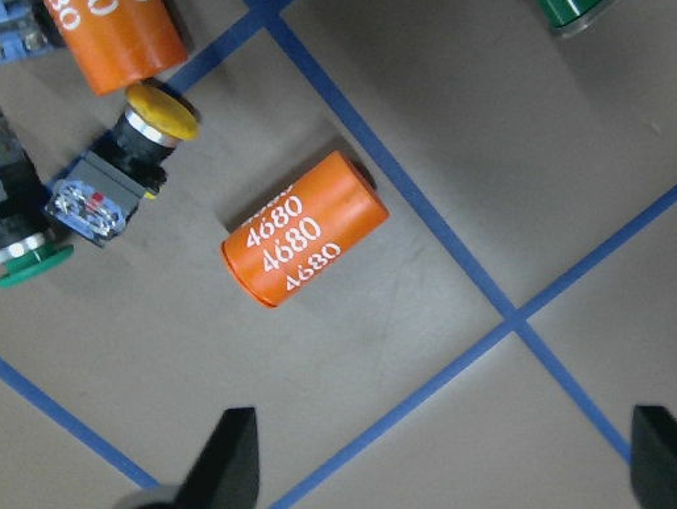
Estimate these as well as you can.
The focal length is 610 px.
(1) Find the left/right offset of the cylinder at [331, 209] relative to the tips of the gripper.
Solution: About 4.7 centimetres to the left, I think.
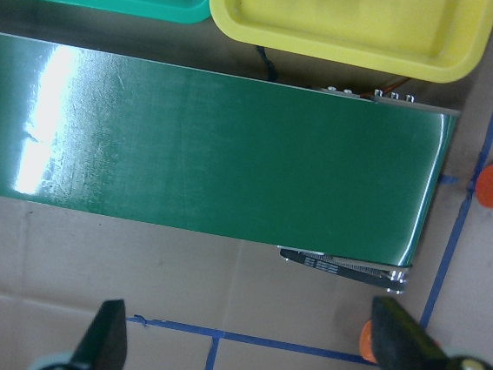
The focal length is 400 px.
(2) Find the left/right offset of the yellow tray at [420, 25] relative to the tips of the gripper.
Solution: About 19.3 centimetres to the right, I think.
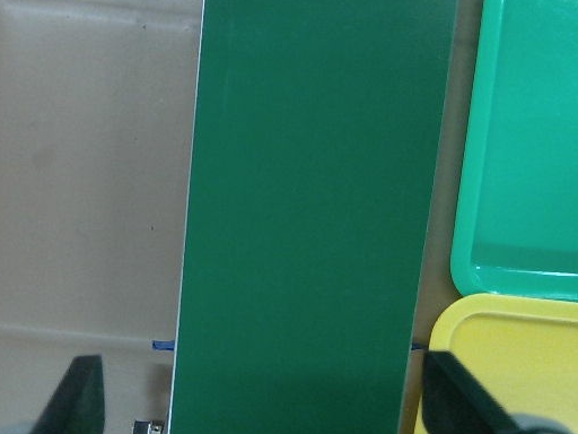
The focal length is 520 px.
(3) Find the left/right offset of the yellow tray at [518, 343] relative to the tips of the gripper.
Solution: About 21.8 centimetres to the right, I think.
